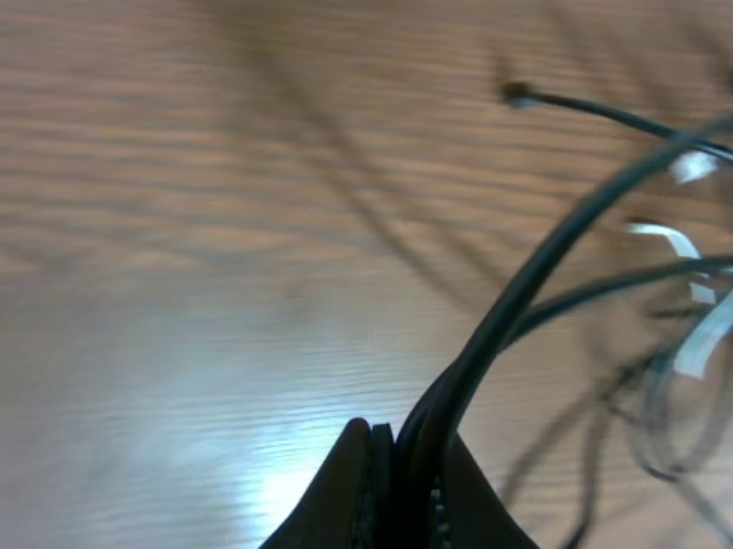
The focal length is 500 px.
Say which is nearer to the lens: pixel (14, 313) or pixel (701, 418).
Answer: Pixel (14, 313), I think.
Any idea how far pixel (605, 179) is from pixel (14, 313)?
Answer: 34.2 centimeters or so.
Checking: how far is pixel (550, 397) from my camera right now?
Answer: Roughly 31.7 centimeters.
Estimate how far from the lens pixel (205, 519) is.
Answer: Maybe 28.1 centimeters.
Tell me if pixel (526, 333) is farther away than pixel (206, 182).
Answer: yep
